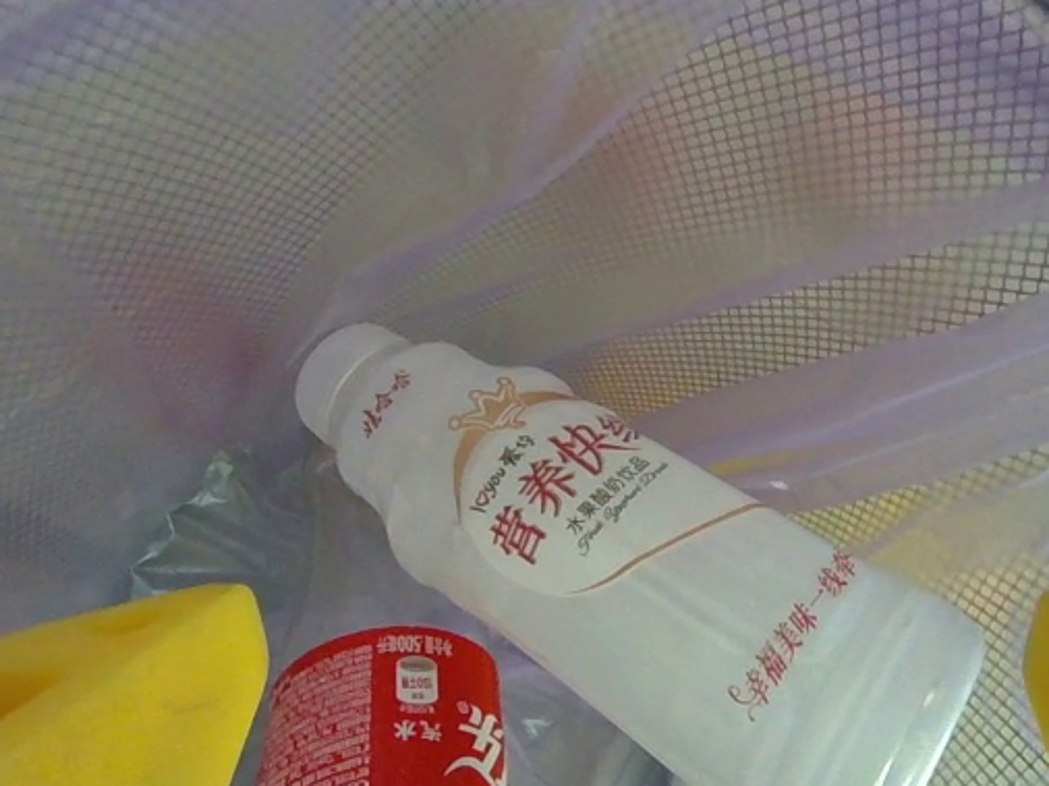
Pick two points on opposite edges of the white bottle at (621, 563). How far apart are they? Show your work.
Physical span ≈ 5.8 cm
Edge pixels: (557, 676), (682, 458)
Span in the image = √((682 − 557)² + (676 − 458)²) = 251 px
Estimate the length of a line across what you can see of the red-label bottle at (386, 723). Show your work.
Physical span ≈ 5.9 cm
Edge pixels: (268, 723), (502, 723)
Span in the image = 502 − 268 = 234 px
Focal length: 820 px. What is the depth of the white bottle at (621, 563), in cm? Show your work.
Distance from the camera = focal length × physical span ÷ span in the image = 820 × 5.8 ÷ 251 = 18.9 cm
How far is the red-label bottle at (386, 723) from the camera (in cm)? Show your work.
Distance from the camera = focal length × physical span ÷ span in the image = 820 × 5.9 ÷ 234 = 20.7 cm
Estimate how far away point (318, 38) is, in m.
0.141
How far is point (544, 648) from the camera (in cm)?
18.9
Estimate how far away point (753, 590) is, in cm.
17.3
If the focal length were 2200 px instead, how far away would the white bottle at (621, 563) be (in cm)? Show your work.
Distance from the camera = focal length × physical span ÷ span in the image = 2200 × 5.8 ÷ 251 = 50.8 cm
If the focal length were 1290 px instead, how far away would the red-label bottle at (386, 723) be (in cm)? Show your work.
Distance from the camera = focal length × physical span ÷ span in the image = 1290 × 5.9 ÷ 234 = 32.5 cm
